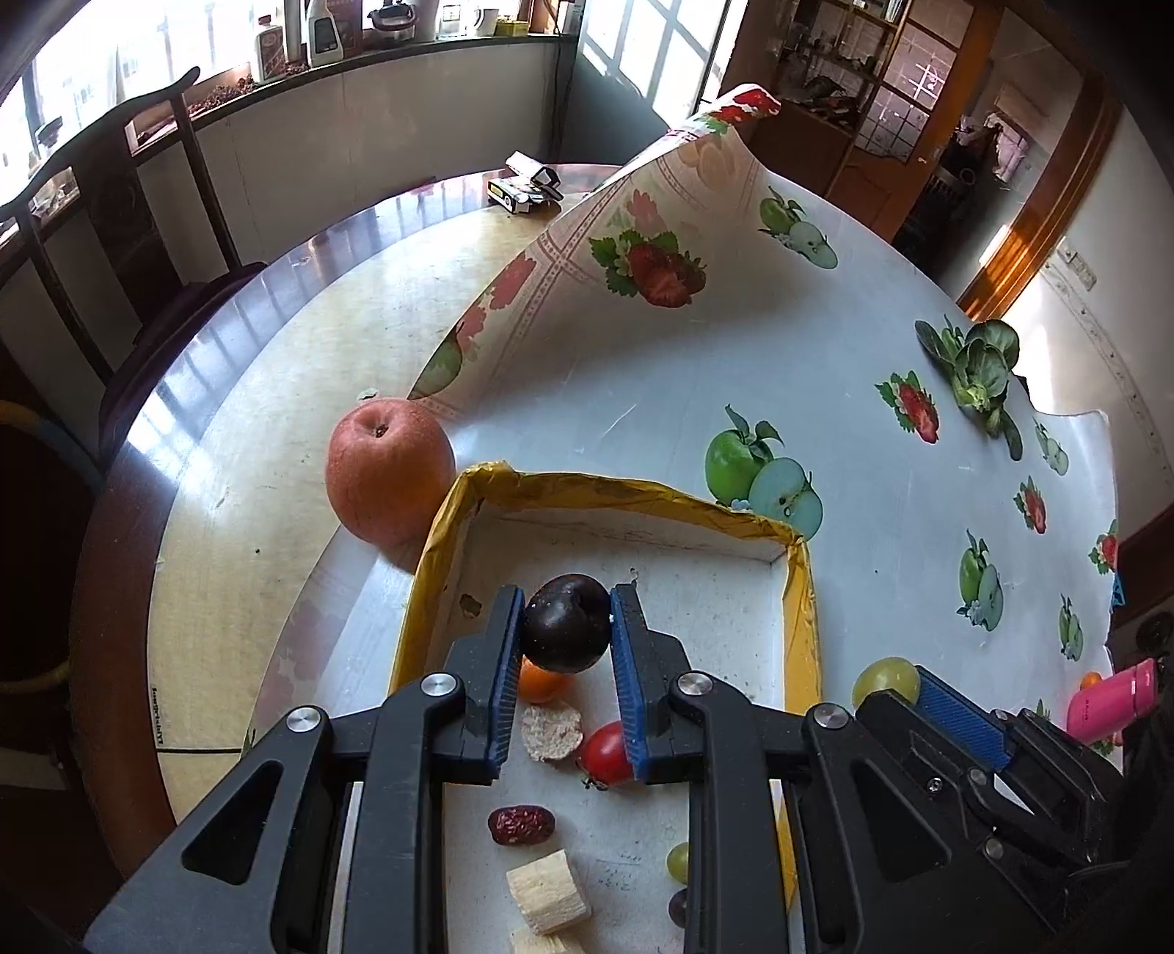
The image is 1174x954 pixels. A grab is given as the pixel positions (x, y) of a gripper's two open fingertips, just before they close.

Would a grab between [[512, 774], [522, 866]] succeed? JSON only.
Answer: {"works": true}

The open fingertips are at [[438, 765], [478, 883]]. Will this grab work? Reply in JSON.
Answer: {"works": false, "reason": "misses"}

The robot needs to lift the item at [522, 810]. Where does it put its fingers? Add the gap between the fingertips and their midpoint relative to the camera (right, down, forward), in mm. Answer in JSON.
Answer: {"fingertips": [[520, 782], [523, 859]], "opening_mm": 42, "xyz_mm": [-20, 156, 164]}

